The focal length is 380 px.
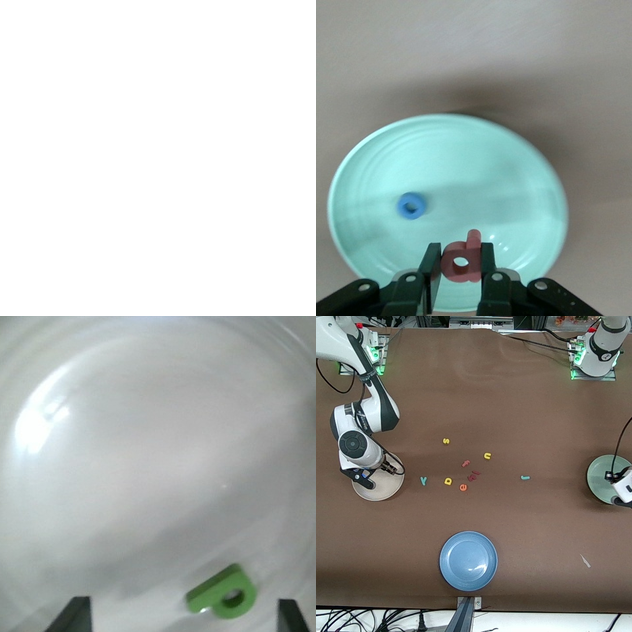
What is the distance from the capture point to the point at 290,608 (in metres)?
0.134

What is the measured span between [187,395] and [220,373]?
0.017 metres

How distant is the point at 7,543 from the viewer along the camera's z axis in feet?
0.560

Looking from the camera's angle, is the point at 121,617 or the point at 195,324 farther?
the point at 121,617

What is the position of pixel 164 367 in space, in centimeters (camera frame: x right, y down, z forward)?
(0.3, -4.5, 15.9)

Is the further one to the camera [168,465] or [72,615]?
[168,465]

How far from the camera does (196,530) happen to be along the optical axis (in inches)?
7.02

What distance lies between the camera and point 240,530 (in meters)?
0.179

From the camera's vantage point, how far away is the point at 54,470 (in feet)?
0.550

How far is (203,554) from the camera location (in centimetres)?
18.1

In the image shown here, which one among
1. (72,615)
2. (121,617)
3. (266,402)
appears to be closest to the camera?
(72,615)

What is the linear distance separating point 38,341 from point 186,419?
6.5 centimetres

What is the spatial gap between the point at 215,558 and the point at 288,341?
0.342ft

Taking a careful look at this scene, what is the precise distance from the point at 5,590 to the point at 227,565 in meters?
0.100

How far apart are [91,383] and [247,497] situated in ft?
0.281

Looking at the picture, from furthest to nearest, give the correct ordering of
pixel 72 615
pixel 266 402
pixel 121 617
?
pixel 121 617 > pixel 266 402 > pixel 72 615

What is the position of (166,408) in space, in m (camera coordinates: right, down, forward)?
(0.004, -0.028, 0.164)

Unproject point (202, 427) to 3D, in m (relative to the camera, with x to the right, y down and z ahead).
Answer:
(0.020, -0.021, 0.167)

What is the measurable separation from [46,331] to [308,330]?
102mm

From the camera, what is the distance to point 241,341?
154 mm

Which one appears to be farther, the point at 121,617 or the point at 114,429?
the point at 121,617

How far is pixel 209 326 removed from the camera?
0.500 ft

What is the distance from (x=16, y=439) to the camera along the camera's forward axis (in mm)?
162
